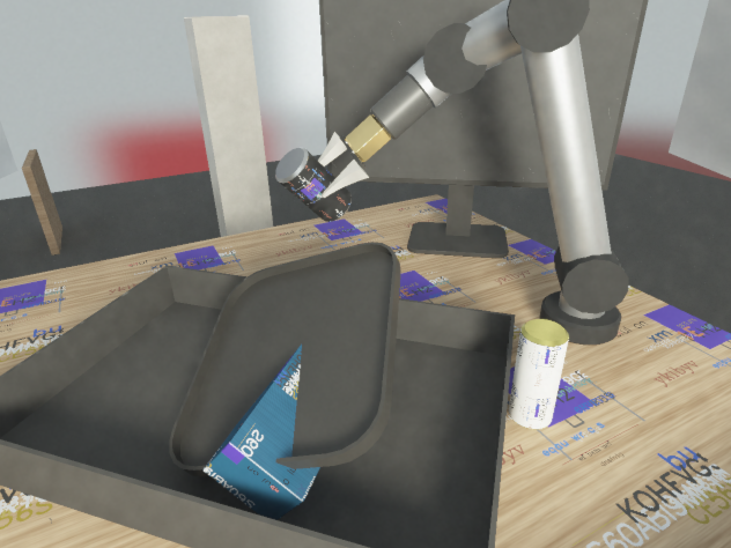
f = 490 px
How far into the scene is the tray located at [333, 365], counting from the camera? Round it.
~55 centimetres

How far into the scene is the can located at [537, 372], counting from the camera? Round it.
~56 centimetres

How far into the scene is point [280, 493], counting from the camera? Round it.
~47 centimetres

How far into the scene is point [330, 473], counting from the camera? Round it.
~55 centimetres

